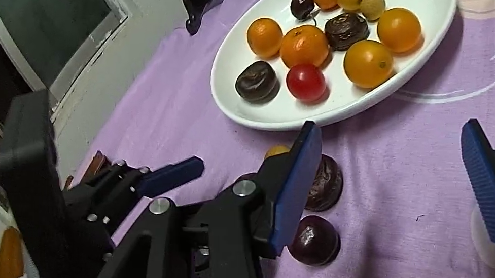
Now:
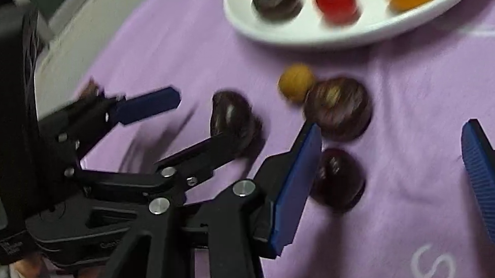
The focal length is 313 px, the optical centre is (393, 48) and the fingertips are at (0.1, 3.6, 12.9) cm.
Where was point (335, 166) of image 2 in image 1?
[310, 235]
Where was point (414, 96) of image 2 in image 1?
[378, 167]
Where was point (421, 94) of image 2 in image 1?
[384, 165]
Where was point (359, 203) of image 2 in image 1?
[335, 262]
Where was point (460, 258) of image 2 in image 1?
out of view
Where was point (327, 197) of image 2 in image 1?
[305, 258]
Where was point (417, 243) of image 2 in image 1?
out of view
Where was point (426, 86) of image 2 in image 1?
[389, 156]
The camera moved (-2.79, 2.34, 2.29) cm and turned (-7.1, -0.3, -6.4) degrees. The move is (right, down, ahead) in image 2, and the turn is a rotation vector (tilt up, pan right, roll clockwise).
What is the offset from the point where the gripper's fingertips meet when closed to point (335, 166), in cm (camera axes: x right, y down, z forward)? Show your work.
Same point in image 1: (310, 235)
Lens distortion: too large to triangulate
Estimated depth ~ 13.5 cm
Right of the camera ~ -2.7 cm
Down from the camera ~ 5.5 cm
Offset = (right, down, depth) - fingertips = (-2.7, 5.5, 13.5) - (0.1, 3.6, 12.9) = (-2.8, 1.9, 0.6) cm
Is that point where the fingertips would close? no
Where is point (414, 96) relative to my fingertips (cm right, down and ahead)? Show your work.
Same point in image 1: (378, 167)
Lens distortion: small
Corrected for the turn = (378, 167) rotated by (7.1, 0.3, 6.4) degrees = (370, 122)
Parallax in x = 370 - 414 = -44 px
Pixels from centre = 370 - 393 = -23 px
Depth = (focal length * move right - pixels from centre * move ahead) / parallax = (313 * (-2.79) - (-23) * 2.29) / (-44) = (-873.27 - (-52.67)) / (-44) = -820.6 / (-44) = 18.7 cm
Right of the camera = (x - centre x) * depth / focal length = (414 - 393) * 18.7 / 313 = 1.3 cm
Down from the camera = (y - centre y) * depth / focal length = (96 - 48) * 18.7 / 313 = 2.9 cm
Offset = (right, down, depth) - fingertips = (1.3, 2.9, 18.7) - (0.1, 3.6, 12.9) = (1.2, -0.7, 5.8) cm
Is that point where the fingertips would close? no
